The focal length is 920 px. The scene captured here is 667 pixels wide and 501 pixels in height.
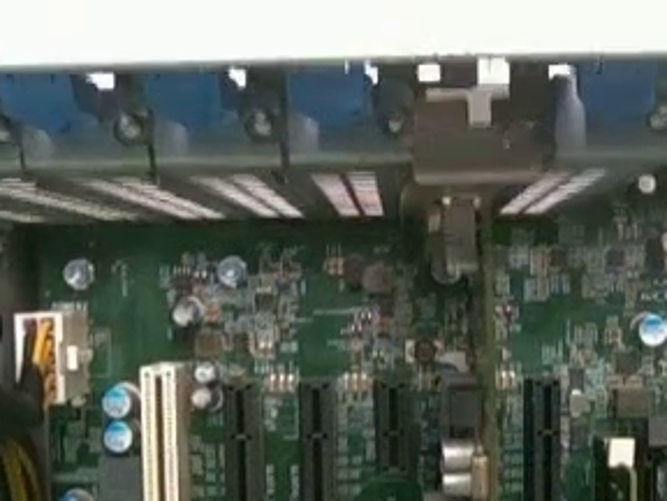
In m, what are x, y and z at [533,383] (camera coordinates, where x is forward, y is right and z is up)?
(0.239, 0.054, -0.036)

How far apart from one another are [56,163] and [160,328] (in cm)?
11.2

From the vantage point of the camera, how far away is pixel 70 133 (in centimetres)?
14.6

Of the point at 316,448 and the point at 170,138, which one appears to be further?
the point at 316,448

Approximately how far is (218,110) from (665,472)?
0.167 meters

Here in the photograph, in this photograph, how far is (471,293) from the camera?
23.5 centimetres

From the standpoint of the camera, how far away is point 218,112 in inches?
5.39

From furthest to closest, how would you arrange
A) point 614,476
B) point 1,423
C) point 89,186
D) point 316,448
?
point 316,448 > point 614,476 > point 1,423 > point 89,186

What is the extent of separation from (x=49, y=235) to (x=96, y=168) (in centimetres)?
11.8

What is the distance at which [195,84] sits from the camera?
0.434 feet

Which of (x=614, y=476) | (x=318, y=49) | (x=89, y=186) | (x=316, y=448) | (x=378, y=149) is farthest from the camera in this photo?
(x=316, y=448)

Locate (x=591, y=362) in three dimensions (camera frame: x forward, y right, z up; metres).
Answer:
(0.245, 0.071, -0.031)

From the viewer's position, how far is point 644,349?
0.244 metres

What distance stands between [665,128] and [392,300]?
0.120 m

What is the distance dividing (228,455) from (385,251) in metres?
0.070

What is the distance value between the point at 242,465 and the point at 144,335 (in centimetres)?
4.5

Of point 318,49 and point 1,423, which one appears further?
point 1,423

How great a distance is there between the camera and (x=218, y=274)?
25.4 cm

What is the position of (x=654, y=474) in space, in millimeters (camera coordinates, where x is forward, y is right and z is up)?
(237, 87, -61)

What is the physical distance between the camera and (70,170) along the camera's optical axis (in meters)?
0.151

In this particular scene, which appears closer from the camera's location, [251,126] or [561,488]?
[251,126]

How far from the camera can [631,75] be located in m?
0.127

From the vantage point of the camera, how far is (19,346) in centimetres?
23.0
